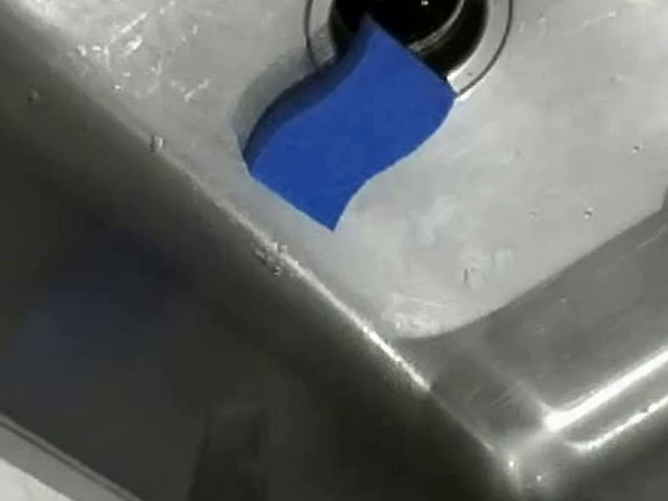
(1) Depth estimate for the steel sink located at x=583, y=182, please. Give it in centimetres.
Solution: 73.6 cm.
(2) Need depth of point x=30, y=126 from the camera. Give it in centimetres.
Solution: 61.7 cm.
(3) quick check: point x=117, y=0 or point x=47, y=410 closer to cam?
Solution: Point x=47, y=410.
